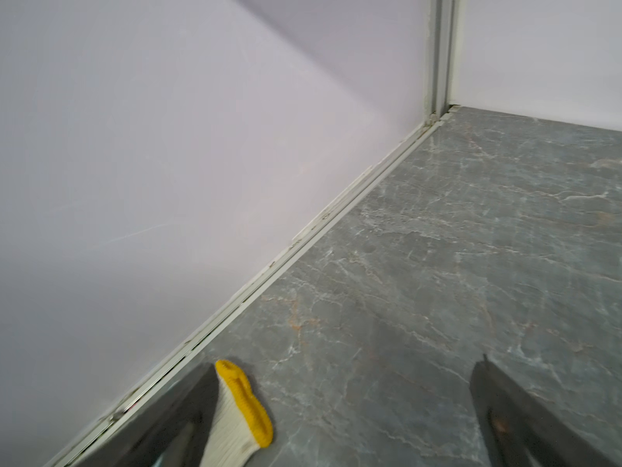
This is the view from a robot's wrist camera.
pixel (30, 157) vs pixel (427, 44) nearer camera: pixel (30, 157)
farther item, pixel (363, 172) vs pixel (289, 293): pixel (363, 172)
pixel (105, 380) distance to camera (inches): 10.7
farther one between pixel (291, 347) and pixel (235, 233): pixel (235, 233)
